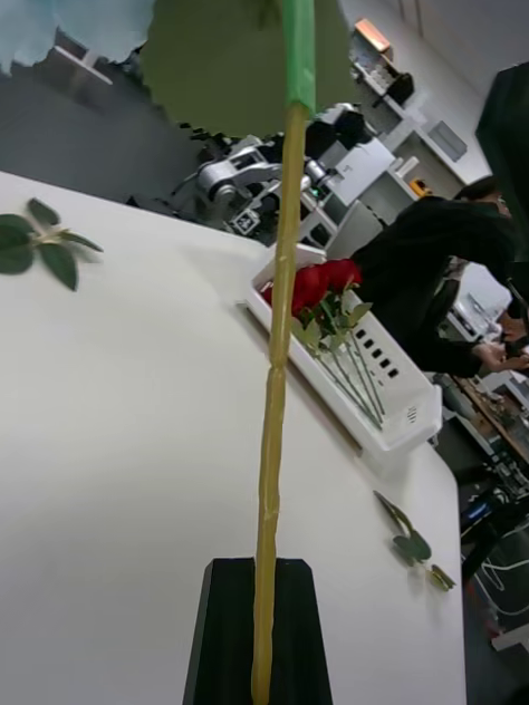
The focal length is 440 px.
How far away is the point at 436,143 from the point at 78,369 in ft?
20.398

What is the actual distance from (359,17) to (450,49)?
139.4 centimetres

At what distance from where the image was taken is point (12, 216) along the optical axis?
407mm

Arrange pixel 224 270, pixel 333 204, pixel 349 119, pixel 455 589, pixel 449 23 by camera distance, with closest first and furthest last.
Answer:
pixel 455 589 < pixel 224 270 < pixel 349 119 < pixel 333 204 < pixel 449 23

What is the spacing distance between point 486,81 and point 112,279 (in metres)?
5.954

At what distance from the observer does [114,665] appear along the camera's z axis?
0.229m

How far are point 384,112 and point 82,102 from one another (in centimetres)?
390.1

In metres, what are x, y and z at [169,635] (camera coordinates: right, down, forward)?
(-0.058, 0.172, 0.262)

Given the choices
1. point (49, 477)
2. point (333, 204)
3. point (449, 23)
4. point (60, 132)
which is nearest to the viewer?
point (49, 477)

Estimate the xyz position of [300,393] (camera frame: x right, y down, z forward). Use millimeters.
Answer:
(54, 60, 652)

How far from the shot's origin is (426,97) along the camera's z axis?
545.0 centimetres

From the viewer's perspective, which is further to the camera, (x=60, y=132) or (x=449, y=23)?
(x=449, y=23)

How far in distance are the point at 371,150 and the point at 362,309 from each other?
2399mm

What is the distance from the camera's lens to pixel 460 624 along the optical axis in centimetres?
54.4

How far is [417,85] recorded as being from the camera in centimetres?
546.0

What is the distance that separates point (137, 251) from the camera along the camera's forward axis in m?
0.565

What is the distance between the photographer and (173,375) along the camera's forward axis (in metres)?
0.444

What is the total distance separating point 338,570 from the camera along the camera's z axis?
43.1 centimetres

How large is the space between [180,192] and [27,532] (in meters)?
3.647

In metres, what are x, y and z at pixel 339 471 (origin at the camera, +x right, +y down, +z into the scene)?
(0.099, 0.157, 0.579)

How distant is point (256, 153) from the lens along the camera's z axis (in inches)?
85.39

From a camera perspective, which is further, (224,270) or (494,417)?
(494,417)
